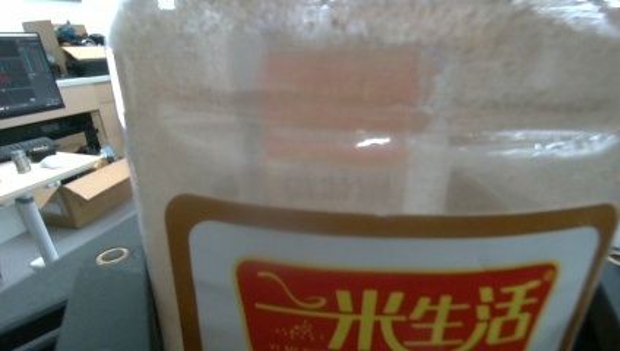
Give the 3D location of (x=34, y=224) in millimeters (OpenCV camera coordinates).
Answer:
(-1231, 217, 1404)

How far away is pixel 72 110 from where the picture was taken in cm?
217.5

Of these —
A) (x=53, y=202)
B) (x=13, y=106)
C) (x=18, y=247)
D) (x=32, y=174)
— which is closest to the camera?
(x=32, y=174)

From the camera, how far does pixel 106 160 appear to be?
7.063 ft

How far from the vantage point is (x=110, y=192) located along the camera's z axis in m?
2.063

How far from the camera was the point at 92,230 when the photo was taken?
1.928 m

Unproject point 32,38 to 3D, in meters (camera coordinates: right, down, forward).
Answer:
(-1.166, -0.577, 1.326)

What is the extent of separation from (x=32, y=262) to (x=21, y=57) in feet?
3.235

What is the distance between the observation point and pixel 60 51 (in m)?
2.273

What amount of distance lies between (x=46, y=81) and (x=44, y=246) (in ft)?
2.450

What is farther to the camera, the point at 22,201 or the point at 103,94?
the point at 103,94

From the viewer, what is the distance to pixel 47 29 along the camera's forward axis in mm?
2215

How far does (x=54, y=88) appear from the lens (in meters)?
1.413

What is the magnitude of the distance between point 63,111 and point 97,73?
42.3 centimetres

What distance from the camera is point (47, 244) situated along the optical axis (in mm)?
1459

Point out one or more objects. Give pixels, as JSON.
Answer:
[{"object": "jar", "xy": [366, 182]}]

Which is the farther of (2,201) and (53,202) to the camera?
(53,202)

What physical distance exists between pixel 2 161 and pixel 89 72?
141.0 cm
